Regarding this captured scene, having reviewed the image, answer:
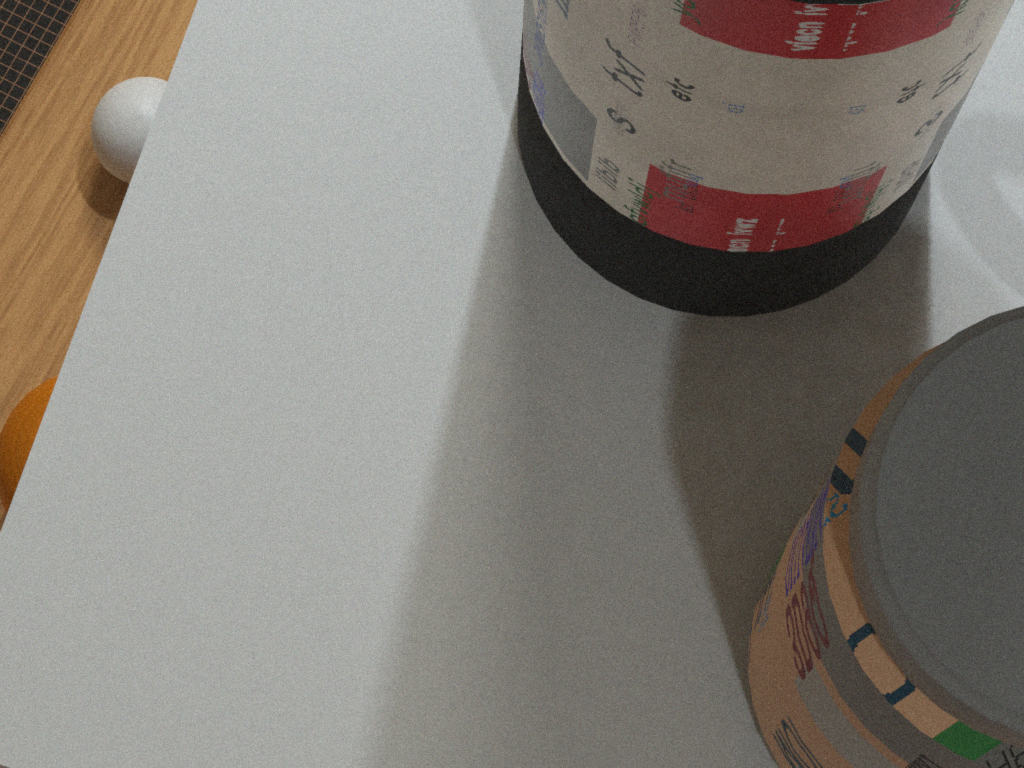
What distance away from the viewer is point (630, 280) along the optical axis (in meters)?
0.531

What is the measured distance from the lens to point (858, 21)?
39.8cm

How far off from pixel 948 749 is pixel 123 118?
706mm

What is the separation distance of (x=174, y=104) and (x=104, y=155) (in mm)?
541

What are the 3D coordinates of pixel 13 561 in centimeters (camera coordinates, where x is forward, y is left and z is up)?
(52.3, 8.7, -3.1)

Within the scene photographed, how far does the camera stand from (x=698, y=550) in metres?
0.526

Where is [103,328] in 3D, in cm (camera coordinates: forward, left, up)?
(53.4, 7.3, 1.0)

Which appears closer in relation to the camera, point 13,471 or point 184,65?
point 184,65

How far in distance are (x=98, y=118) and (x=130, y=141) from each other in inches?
0.67

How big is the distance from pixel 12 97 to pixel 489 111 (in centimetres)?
132.6

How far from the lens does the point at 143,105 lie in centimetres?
107.0

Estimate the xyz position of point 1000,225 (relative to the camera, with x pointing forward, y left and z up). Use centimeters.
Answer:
(54.3, -8.9, 2.9)

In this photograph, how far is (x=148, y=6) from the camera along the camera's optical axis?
44.18 inches

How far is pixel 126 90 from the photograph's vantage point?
42.33 inches

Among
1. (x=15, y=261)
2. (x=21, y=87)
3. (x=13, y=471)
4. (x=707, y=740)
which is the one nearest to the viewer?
(x=707, y=740)

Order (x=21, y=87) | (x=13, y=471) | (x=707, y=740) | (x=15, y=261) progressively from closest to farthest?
(x=707, y=740), (x=13, y=471), (x=15, y=261), (x=21, y=87)

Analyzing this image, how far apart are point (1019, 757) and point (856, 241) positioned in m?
0.130

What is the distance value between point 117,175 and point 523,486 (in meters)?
0.581

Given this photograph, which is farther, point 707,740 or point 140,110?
point 140,110

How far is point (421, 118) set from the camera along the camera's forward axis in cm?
54.5

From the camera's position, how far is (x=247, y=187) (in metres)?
0.541

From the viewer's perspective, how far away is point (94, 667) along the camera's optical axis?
0.518m

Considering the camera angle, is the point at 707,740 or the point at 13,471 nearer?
the point at 707,740
